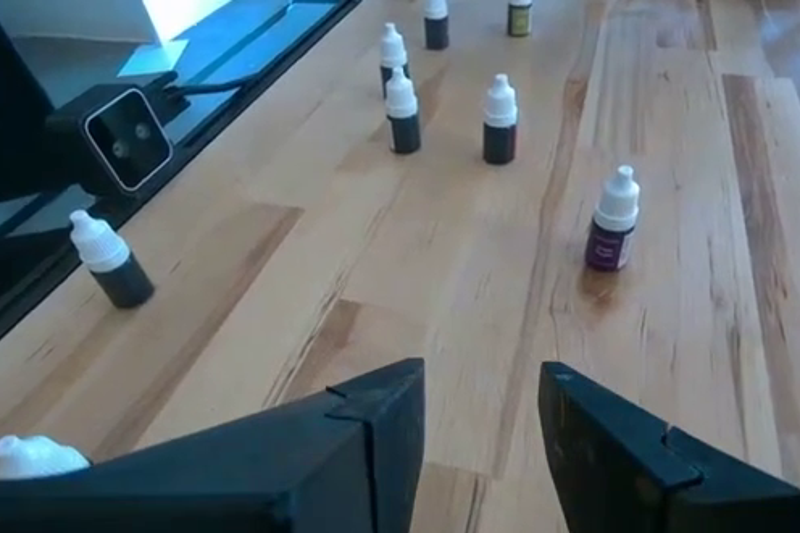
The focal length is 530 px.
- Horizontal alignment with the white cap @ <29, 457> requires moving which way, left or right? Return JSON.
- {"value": "left"}
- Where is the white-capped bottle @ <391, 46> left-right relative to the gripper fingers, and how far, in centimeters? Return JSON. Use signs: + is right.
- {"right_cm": -4.3}
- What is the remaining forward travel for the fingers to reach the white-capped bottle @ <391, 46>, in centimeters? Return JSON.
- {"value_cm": 27.6}
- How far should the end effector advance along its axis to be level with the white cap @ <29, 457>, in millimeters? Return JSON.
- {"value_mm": 20}
